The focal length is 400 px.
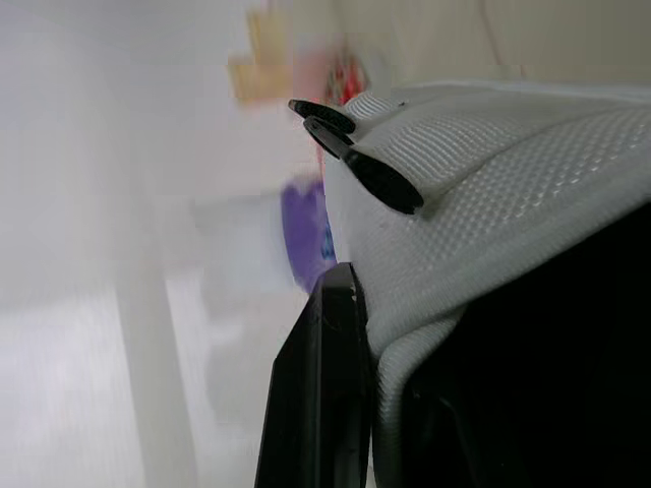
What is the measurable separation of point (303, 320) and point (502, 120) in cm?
4.9

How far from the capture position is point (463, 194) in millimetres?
62

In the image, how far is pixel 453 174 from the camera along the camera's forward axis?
65 mm

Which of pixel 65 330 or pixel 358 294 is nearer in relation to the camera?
pixel 358 294

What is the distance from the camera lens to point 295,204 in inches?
15.22

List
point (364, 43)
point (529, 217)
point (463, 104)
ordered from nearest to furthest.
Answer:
1. point (529, 217)
2. point (463, 104)
3. point (364, 43)

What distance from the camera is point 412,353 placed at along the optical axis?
5.9 centimetres

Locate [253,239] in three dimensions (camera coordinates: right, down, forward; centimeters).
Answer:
(-7.5, -0.6, 41.3)

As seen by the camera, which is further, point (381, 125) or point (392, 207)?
point (381, 125)

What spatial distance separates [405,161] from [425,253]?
0.066 ft

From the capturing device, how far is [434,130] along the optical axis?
0.073m

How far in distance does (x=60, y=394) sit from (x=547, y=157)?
0.559 meters

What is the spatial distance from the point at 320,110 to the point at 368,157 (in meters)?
0.041

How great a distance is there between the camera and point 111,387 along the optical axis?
0.468 meters

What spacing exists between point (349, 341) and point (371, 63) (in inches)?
12.59

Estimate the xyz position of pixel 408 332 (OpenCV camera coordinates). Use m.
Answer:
(0.012, 0.013, 0.061)

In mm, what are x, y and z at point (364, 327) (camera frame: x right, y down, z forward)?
(6, 13, 65)

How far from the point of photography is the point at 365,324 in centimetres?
6.6

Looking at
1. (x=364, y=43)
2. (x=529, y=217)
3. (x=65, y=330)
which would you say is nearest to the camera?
(x=529, y=217)

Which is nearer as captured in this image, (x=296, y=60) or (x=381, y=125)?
(x=381, y=125)

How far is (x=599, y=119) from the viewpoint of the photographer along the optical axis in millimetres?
58

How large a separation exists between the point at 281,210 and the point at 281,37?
0.171 meters

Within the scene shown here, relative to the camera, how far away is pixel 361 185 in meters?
0.077
